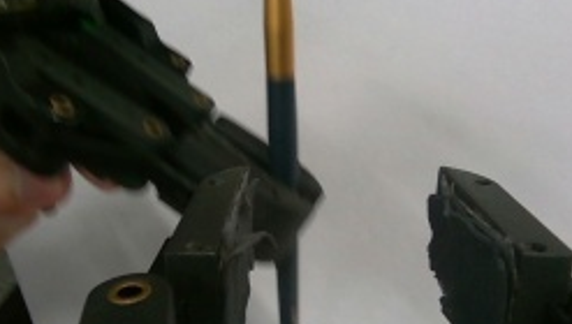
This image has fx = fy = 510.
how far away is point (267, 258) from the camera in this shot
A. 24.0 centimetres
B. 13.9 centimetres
B. 13.9 centimetres

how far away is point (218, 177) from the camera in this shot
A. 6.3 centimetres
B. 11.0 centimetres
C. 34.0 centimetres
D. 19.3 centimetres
B. 11.0 centimetres

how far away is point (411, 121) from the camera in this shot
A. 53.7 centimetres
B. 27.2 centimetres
B. 27.2 centimetres

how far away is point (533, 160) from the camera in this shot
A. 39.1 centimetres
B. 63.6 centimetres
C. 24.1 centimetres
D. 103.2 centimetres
C. 24.1 centimetres

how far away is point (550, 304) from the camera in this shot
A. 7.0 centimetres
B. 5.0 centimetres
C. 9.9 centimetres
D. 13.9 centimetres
A. 7.0 centimetres

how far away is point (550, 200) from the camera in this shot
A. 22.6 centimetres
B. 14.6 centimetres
A. 22.6 centimetres

